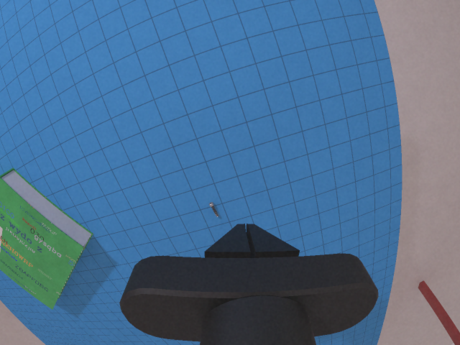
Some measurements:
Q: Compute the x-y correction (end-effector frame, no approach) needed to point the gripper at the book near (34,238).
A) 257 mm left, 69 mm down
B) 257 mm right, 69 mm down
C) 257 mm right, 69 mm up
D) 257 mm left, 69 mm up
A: A
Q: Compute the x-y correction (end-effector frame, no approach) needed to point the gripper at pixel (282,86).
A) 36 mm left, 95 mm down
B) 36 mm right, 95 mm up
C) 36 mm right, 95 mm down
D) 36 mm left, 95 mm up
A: B
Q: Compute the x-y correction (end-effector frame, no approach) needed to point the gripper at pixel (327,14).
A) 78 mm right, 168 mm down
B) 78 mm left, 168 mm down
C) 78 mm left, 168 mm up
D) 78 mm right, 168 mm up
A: D
